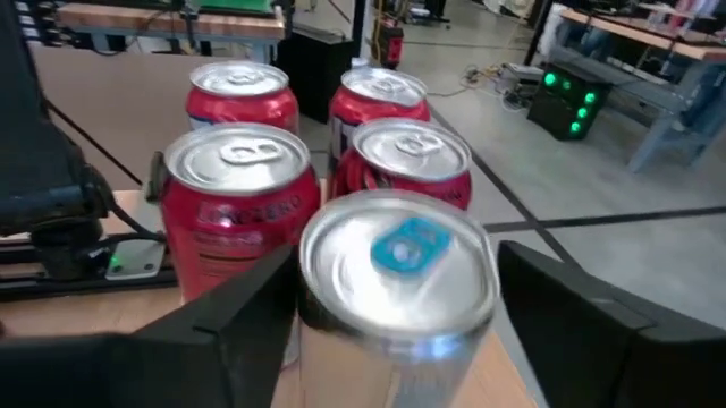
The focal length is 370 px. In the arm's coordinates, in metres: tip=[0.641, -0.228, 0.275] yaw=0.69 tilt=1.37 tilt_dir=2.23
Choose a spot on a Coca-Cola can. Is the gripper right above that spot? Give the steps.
Coca-Cola can: at (241, 194)
Spot straight below the gripper: (397, 266)
Error right in the picture ≈ -0.053 m
Error up in the picture ≈ 0.027 m
Picture right, in the arm's axes = (cos(yaw), sin(yaw)) = (cos(0.69), sin(0.69)) = (0.771, 0.637)
Picture up, in the arm's axes = (-sin(yaw), cos(yaw)) = (-0.637, 0.771)
Move = error right · picture right + error up · picture up = -0.053 · (0.771, 0.637) + 0.027 · (-0.637, 0.771) = (-0.058, -0.013) m
Target = tip + move = (0.641, -0.228) + (-0.058, -0.013) = (0.583, -0.241) m
Distance to move = √((-0.058)² + (-0.013)²) = 0.059 m
Lined up (within 0.02 m)? 0.059 ≥ 0.02, so no
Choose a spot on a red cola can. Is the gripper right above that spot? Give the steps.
Red cola can: at (406, 154)
Spot straight below the gripper: (397, 266)
Error right in the picture ≈ 0.008 m
Error up in the picture ≈ 0.068 m
Picture right, in the arm's axes = (cos(yaw), sin(yaw)) = (cos(0.69), sin(0.69)) = (0.771, 0.637)
Picture up, in the arm's axes = (-sin(yaw), cos(yaw)) = (-0.637, 0.771)
Move = error right · picture right + error up · picture up = 0.008 · (0.771, 0.637) + 0.068 · (-0.637, 0.771) = (-0.037, 0.058) m
Target = tip + move = (0.641, -0.228) + (-0.037, 0.058) = (0.604, -0.170) m
Distance to move = √((-0.037)² + 0.058²) = 0.069 m
Lined up (within 0.02 m)? 0.069 ≥ 0.02, so no
